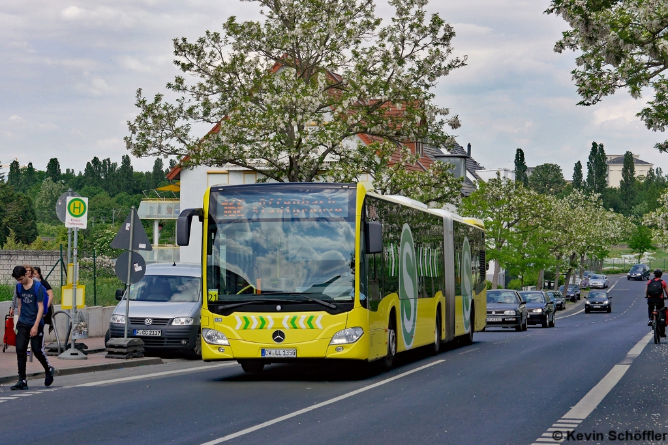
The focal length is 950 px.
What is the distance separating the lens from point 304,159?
2733 cm

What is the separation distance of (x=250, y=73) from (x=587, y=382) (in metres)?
17.4

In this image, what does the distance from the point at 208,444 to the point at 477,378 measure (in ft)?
22.0

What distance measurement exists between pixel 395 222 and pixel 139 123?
1290cm

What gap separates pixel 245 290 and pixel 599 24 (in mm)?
6926

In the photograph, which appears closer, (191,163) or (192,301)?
(192,301)

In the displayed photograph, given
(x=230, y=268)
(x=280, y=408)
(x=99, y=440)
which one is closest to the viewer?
(x=99, y=440)

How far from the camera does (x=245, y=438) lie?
8.66m

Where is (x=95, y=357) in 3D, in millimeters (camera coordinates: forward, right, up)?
(18562, -4679, -2650)

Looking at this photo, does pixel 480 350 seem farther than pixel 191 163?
No

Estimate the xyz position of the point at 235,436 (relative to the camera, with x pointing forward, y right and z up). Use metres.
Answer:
(8.73, -0.91, -1.98)

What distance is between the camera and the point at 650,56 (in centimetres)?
1451

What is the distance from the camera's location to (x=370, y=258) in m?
14.4

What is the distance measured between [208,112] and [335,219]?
15.0 meters

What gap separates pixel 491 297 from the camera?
35938 millimetres

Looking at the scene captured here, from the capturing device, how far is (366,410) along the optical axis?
1057 centimetres

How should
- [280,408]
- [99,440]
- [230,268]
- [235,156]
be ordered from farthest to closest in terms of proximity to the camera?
[235,156] > [230,268] > [280,408] > [99,440]

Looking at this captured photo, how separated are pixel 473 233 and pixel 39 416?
54.0ft

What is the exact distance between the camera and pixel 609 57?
1499 centimetres

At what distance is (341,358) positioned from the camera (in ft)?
45.3

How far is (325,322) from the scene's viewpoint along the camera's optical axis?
1378 centimetres

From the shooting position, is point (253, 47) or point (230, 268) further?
point (253, 47)

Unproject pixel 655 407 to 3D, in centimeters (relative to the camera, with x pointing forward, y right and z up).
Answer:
(1065, 362, -209)
